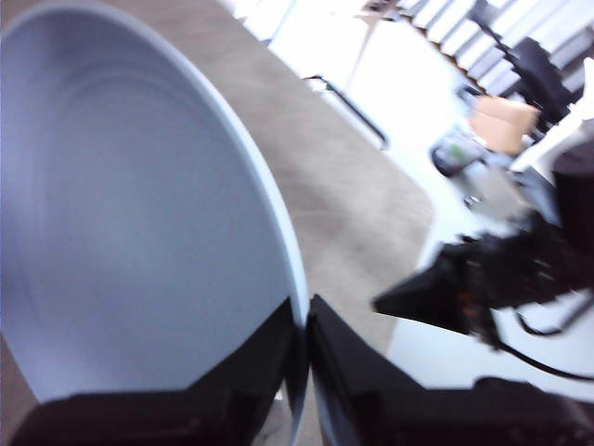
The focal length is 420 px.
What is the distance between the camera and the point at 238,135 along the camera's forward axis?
117 millimetres

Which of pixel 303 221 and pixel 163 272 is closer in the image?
pixel 163 272

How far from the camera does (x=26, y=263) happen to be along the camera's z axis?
0.205 meters

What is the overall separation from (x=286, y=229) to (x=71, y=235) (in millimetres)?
129

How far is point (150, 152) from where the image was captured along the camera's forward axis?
0.531 feet

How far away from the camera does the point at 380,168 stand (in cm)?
79.2

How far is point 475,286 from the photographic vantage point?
304mm

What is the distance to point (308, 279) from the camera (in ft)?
1.934

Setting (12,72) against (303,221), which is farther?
(303,221)

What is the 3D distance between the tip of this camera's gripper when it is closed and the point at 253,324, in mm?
36

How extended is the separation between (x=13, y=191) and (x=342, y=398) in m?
0.189

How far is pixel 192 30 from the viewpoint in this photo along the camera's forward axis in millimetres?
706

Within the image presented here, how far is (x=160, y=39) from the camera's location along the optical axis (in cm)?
12.5

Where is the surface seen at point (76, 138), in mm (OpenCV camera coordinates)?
(-95, -35, 177)

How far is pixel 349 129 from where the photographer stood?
0.800 meters

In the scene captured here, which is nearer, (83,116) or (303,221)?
(83,116)

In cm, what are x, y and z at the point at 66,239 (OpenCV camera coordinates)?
(-11.0, 0.7, 19.6)

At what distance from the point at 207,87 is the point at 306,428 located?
460 mm

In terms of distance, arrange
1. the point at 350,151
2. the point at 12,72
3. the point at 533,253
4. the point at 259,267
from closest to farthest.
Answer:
the point at 259,267 < the point at 12,72 < the point at 533,253 < the point at 350,151

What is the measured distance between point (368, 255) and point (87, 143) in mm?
539

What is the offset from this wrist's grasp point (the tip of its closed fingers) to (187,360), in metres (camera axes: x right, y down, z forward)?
(-0.049, 0.027, 0.053)

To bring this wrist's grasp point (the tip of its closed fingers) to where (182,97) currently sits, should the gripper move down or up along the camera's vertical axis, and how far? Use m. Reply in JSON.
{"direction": "up", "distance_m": 0.072}

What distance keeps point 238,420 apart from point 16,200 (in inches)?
7.39

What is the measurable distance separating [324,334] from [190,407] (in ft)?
0.167

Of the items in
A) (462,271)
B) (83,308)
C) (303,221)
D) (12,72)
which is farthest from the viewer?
(303,221)

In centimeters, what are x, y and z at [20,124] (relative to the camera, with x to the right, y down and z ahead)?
(-12.1, -4.2, 18.1)

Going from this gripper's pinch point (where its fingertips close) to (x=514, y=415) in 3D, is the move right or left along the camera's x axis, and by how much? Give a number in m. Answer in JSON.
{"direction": "right", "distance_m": 0.025}
